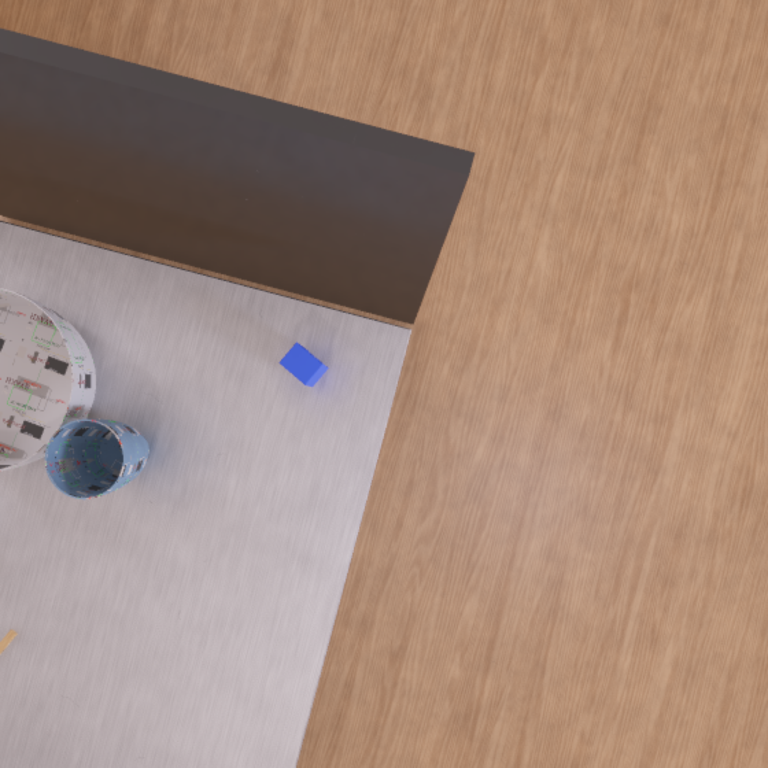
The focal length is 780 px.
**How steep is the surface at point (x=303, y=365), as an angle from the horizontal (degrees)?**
0°

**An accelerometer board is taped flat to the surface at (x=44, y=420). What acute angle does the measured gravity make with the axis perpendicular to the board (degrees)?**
0°

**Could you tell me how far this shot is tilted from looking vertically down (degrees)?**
2°

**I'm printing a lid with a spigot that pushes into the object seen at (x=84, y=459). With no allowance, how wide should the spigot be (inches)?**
3.4 inches

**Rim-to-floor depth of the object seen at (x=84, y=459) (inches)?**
5.0 inches

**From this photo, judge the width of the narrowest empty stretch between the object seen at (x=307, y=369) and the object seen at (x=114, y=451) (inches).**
7.6 inches

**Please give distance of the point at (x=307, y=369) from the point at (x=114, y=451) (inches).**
11.3 inches

